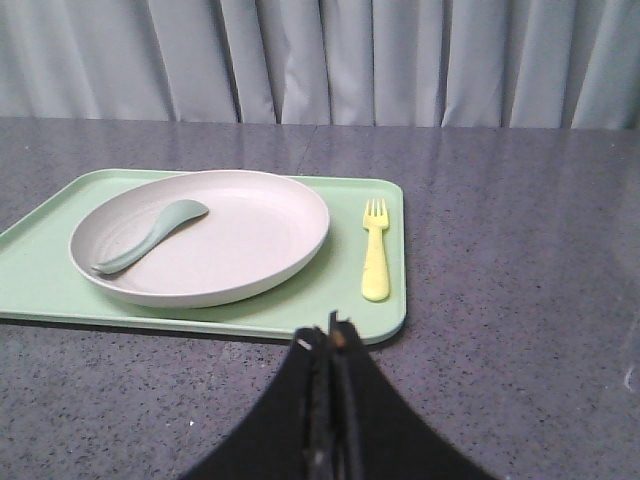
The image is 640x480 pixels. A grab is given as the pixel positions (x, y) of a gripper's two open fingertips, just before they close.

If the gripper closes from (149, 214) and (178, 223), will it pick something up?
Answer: No

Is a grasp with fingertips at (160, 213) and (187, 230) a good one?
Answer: Yes

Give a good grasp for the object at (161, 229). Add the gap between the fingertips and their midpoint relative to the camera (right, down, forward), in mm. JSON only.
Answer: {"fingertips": [[154, 214], [197, 228]], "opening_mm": 59, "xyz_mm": [-143, -7, 502]}

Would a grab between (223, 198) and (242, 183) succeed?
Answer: Yes

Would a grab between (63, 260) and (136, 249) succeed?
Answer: Yes

